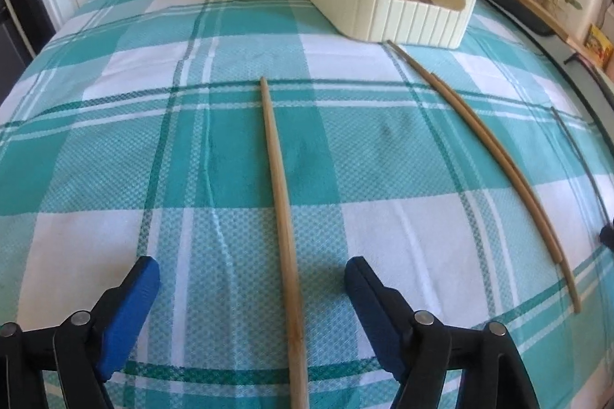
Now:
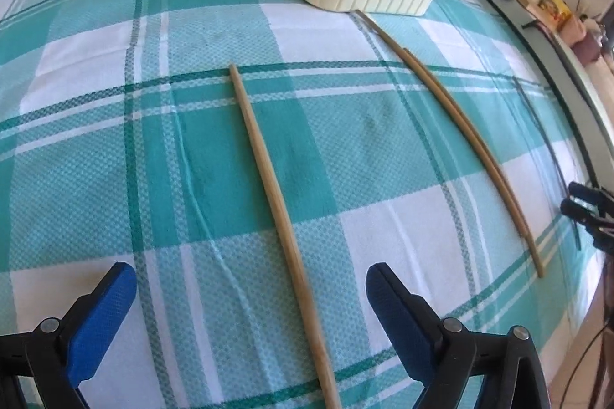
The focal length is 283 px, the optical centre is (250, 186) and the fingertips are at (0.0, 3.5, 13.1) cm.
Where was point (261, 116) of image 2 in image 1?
[281, 117]
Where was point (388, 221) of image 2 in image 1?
[394, 219]
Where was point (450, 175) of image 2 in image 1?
[470, 185]
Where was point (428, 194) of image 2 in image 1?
[443, 200]
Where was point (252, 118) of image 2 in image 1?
[271, 117]
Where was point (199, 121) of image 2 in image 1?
[227, 116]
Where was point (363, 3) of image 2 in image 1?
[393, 34]
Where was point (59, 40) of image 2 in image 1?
[125, 51]
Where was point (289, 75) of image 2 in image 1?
[313, 88]
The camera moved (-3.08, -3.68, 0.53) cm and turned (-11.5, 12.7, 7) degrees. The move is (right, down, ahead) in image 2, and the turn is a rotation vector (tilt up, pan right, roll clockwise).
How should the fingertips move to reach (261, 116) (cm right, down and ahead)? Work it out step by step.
Match in image 1: (281, 117)
Lens distortion: small
Corrected for the turn = (281, 117) rotated by (11.5, -12.7, -7) degrees = (205, 53)
Shift in y = 53 - 116 = -63 px
Pixels from centre = 53 - 186 = -133 px
Depth = (focal length × move down - pixels from centre × move ahead) / shift = (283 × (-3.68) - (-133) × 0.53) / (-63) = (-1041.44 - (-70.49)) / (-63) = -970.95 / (-63) = 15.4 cm
Right of the camera = (x - centre x) × depth / focal length = (261 - 250) × 15.4 / 283 = 0.6 cm
Down from the camera = (y - centre y) × depth / focal length = (116 - 186) × 15.4 / 283 = -3.8 cm
From the fingertips = (right, down, depth) - fingertips = (0.6, -3.8, 15.4) - (0.0, 3.5, 13.1) = (0.6, -7.3, 2.3) cm
Between the fingers? no
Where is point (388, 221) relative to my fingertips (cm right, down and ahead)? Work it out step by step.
Match in image 1: (394, 219)
Lens distortion: large, but it has little effect on this depth
Corrected for the turn = (394, 219) rotated by (11.5, -12.7, -7) degrees = (322, 149)
Shift in y = 149 - 221 = -72 px
Pixels from centre = 149 - 186 = -37 px
Depth = (focal length × move down - pixels from centre × move ahead) / shift = (283 × (-3.68) - (-37) × 0.53) / (-72) = (-1041.44 - (-19.61)) / (-72) = -1021.83 / (-72) = 14.2 cm
Right of the camera ≈ 7.6 cm
Down from the camera ≈ 1.9 cm
From the fingertips = (right, down, depth) - fingertips = (7.6, 1.9, 14.2) - (0.0, 3.5, 13.1) = (7.6, -1.6, 1.1) cm
Between the fingers? no
